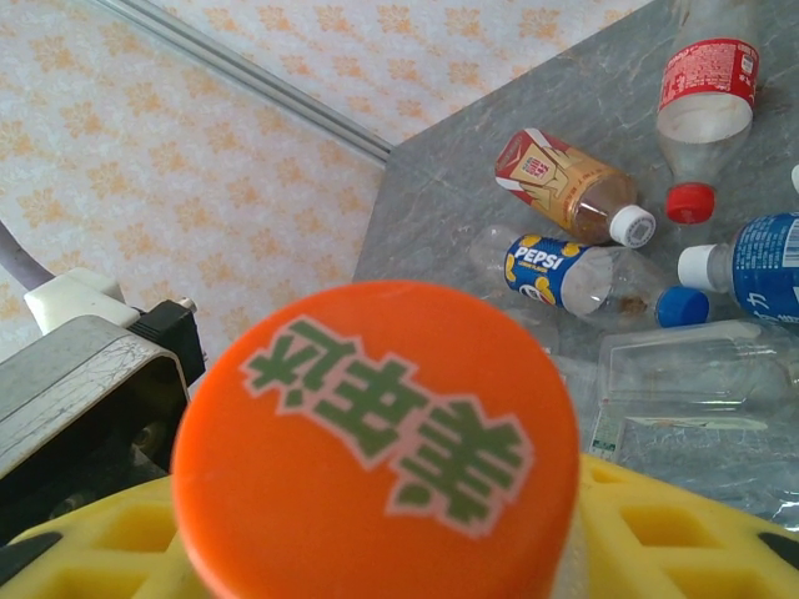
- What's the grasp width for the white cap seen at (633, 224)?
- 34 millimeters
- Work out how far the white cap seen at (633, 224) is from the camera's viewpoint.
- 371 millimeters
